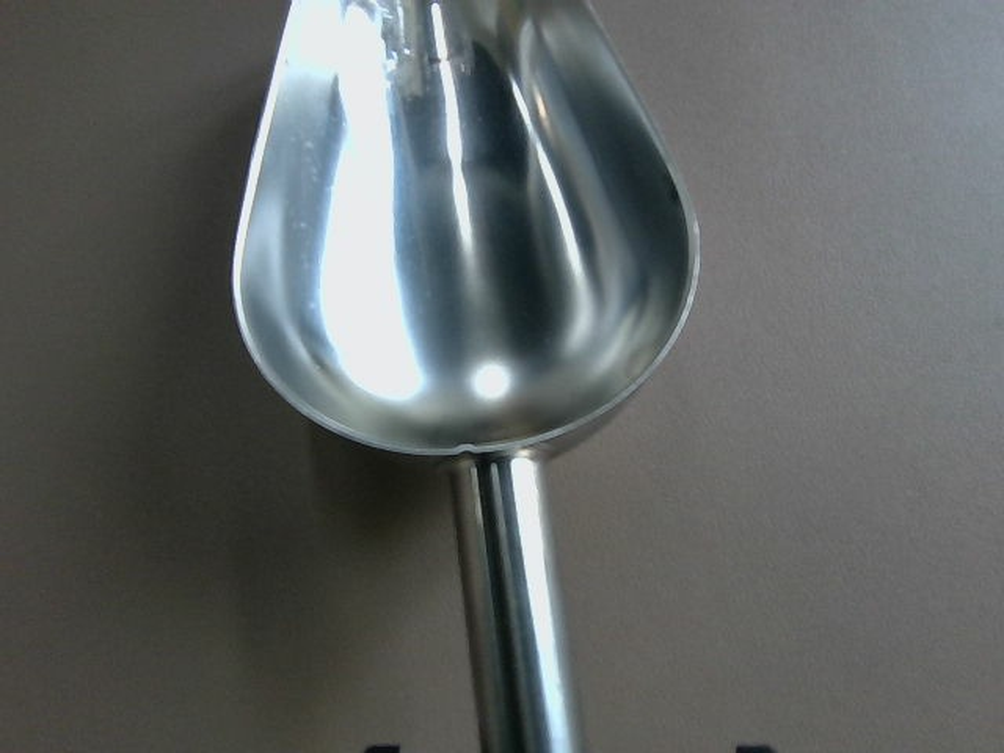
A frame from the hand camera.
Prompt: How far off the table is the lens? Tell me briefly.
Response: The camera is 182 mm above the table.

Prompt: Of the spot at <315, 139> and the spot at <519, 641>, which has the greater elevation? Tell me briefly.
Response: The one that's higher is the spot at <519, 641>.

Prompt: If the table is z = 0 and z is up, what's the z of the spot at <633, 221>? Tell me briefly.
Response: Relative to the table, the height of the spot at <633, 221> is 36 mm.

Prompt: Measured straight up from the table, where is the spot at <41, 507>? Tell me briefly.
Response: Measured up from the table, the spot at <41, 507> is at 0 mm.

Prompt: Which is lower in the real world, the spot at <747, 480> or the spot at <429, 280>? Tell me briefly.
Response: Of the spot at <747, 480> and the spot at <429, 280>, the spot at <747, 480> is lower.

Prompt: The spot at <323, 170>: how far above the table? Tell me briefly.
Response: Relative to the table, the height of the spot at <323, 170> is 30 mm.

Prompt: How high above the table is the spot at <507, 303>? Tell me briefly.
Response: Relative to the table, the height of the spot at <507, 303> is 24 mm.

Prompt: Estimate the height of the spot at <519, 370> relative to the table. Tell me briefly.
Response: The spot at <519, 370> is 29 mm above the table.

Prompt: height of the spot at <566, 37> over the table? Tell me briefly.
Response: Measured up from the table, the spot at <566, 37> is at 30 mm.

